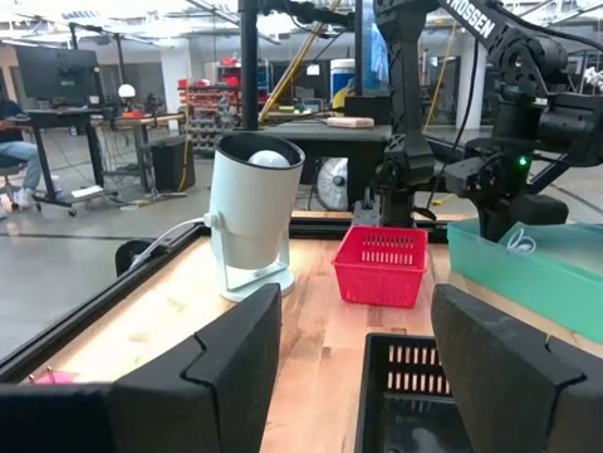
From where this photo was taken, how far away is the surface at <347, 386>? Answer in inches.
14.4 inches
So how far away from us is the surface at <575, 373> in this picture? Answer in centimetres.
5.9 centimetres
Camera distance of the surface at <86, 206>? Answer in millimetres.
3904 millimetres
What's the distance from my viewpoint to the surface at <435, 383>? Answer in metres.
0.339 metres
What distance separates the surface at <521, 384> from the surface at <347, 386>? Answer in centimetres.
32.3 centimetres
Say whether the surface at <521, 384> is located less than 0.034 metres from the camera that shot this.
no
